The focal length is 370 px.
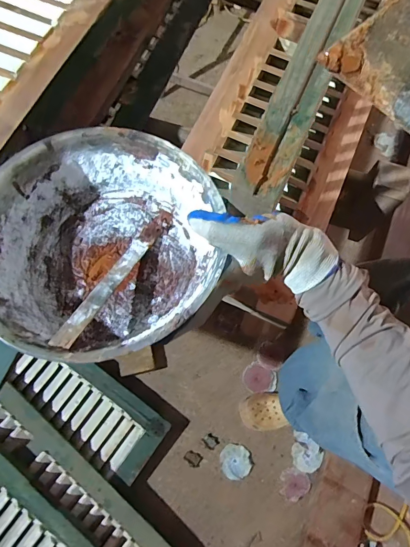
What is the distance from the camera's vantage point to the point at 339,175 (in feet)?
2.077

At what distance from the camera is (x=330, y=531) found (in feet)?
3.330

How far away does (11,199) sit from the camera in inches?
13.41

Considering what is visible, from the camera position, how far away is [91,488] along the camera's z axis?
1031mm

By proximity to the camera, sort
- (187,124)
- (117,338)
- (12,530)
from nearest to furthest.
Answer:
(117,338)
(12,530)
(187,124)

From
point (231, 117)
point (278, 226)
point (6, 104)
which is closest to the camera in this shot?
point (278, 226)

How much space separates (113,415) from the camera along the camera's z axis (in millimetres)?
1114

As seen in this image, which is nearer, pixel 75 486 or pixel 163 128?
pixel 163 128

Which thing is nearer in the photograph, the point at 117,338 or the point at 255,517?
the point at 117,338

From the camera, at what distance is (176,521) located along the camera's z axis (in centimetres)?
105.2

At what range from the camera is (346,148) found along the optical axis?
2.108ft

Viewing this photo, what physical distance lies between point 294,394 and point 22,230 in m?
0.846

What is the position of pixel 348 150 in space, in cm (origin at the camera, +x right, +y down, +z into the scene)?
(24.8, -21.3, 64.2)

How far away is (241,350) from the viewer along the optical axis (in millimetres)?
1264

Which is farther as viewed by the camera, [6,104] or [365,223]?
[365,223]

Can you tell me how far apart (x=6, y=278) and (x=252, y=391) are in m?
1.011

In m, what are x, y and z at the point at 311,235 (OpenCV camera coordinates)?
(0.093, -0.034, 0.324)

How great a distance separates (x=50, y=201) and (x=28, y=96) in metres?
0.279

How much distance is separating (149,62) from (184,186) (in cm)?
54.3

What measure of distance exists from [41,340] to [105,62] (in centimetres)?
57.6

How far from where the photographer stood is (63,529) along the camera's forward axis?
95.2cm

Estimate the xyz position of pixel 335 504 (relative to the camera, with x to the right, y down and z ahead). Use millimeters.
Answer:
(364, 647, 1036)

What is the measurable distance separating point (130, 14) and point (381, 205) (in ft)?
1.971
